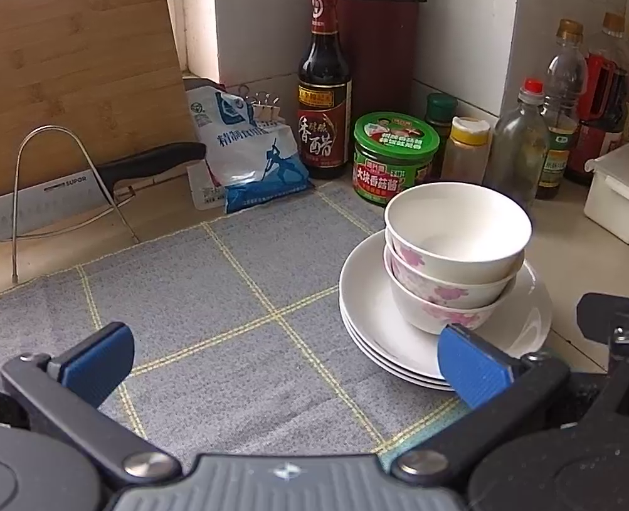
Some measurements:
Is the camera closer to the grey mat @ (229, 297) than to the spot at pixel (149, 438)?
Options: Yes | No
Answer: No
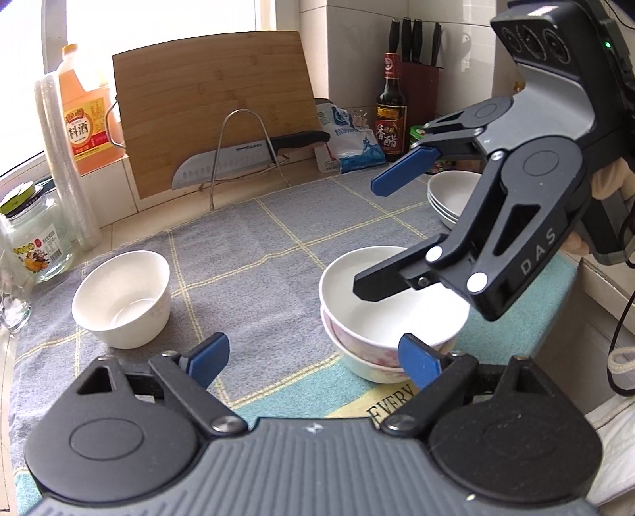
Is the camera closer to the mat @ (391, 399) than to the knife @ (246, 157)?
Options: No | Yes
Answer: Yes
